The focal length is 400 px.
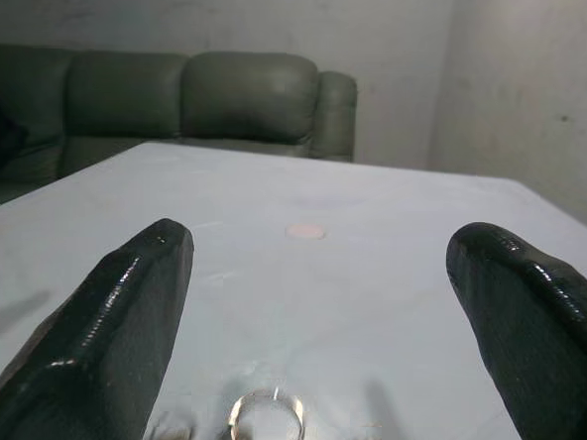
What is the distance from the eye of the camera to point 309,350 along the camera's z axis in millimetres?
285

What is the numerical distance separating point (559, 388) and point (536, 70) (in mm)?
1050

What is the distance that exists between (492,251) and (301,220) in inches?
16.93

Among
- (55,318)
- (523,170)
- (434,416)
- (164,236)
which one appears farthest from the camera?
(523,170)

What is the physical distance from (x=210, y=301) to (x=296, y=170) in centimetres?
55.8

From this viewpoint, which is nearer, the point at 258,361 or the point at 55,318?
the point at 55,318

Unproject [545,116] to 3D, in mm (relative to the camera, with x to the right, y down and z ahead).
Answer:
(545, -224, 875)

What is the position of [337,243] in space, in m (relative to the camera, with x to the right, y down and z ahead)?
(0.049, 0.026, 0.456)

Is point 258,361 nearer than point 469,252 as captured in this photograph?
No

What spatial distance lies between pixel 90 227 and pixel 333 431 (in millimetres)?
355

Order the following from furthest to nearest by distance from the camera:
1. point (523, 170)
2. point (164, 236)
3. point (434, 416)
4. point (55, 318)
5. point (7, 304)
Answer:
point (523, 170) > point (7, 304) > point (434, 416) > point (164, 236) > point (55, 318)

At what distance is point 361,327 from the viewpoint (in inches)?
12.34

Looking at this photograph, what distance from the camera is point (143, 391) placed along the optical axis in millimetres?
71

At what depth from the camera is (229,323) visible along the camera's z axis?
0.306m

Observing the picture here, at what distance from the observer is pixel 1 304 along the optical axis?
1.006ft

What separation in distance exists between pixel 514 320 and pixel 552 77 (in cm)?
99.4

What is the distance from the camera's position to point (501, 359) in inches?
3.15

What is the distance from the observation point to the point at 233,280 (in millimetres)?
365

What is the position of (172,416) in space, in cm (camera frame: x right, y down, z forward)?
(-6.7, 10.9, 22.2)

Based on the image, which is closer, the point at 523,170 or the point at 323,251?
the point at 323,251

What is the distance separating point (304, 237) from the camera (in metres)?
0.464

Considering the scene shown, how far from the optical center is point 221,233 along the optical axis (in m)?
0.460

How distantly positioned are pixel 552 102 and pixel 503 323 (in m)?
0.970
